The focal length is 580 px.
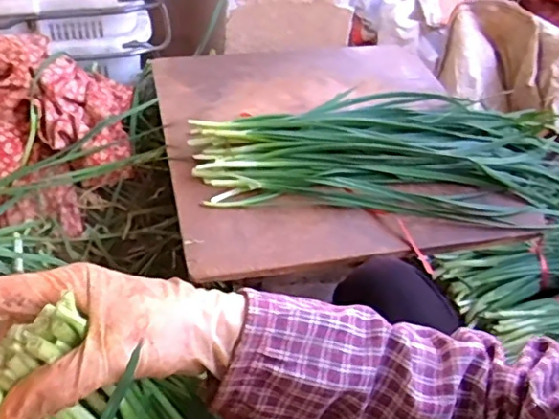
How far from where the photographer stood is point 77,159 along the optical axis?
746 mm

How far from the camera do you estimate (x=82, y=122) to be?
2.480 ft

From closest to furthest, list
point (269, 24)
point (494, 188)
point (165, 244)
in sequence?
point (494, 188) < point (165, 244) < point (269, 24)

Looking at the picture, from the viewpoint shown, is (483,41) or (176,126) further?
(483,41)

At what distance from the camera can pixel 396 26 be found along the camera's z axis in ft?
4.05

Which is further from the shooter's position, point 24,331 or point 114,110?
point 114,110

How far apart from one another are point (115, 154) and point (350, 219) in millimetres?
325

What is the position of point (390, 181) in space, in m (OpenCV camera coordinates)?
(0.132, -0.034, 0.703)

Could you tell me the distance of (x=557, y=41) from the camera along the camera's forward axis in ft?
3.50

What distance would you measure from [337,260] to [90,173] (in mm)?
340

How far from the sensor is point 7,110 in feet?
2.36

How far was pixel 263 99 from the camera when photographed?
822mm

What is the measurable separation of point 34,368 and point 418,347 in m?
0.23

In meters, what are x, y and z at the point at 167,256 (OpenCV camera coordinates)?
(-0.154, 0.065, 0.791)

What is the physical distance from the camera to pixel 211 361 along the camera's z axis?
316 millimetres

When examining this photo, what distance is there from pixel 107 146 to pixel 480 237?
0.47m

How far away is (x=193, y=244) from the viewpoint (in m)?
0.62

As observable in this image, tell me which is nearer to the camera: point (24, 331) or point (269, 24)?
point (24, 331)

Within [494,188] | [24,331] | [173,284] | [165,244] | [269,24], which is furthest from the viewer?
[269,24]

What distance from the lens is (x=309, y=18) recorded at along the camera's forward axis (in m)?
1.10

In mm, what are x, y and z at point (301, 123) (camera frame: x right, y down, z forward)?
(27, -103, 700)

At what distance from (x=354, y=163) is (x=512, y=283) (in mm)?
329

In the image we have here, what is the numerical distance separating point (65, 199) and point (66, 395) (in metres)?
0.53
